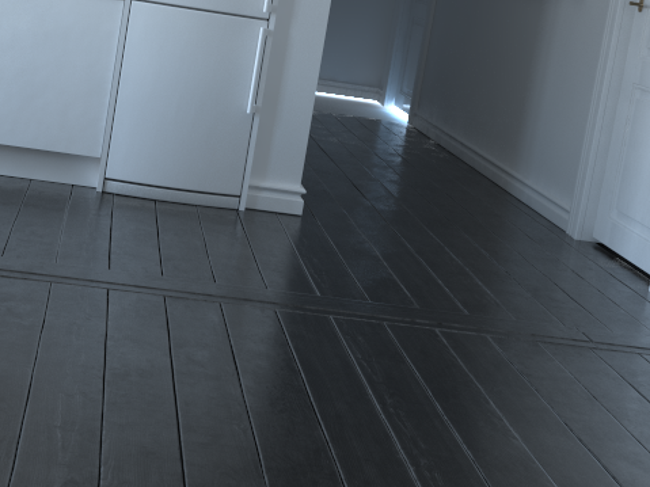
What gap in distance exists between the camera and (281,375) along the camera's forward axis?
325 centimetres

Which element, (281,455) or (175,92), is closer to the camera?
(281,455)

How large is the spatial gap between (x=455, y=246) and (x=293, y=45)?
108 cm

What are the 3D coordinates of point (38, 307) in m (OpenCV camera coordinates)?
(-0.81, 0.18, 3.42)

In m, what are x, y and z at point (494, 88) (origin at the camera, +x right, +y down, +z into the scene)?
(1.01, -0.92, 7.13)

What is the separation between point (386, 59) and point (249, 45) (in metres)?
5.17

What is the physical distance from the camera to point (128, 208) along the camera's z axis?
4.76 metres

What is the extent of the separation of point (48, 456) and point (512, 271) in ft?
8.78

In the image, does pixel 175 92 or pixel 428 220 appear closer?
pixel 175 92

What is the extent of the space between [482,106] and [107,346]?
452 centimetres

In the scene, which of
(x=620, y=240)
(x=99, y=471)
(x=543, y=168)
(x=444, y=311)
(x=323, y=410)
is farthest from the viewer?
(x=543, y=168)

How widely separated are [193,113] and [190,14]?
1.35 ft

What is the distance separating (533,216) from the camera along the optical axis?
6093 mm

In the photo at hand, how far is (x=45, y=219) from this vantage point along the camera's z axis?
437 cm

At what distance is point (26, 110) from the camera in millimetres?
4826

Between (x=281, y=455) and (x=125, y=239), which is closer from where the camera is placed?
(x=281, y=455)

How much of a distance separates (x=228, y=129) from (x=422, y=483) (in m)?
2.50

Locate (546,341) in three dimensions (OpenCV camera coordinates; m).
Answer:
(0.71, 0.31, 3.99)

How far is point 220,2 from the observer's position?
15.8ft

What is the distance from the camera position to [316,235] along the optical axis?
488 centimetres

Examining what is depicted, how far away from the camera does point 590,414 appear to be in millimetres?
3393

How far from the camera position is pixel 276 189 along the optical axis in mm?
5127

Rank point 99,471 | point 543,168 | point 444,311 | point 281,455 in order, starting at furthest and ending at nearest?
1. point 543,168
2. point 444,311
3. point 281,455
4. point 99,471
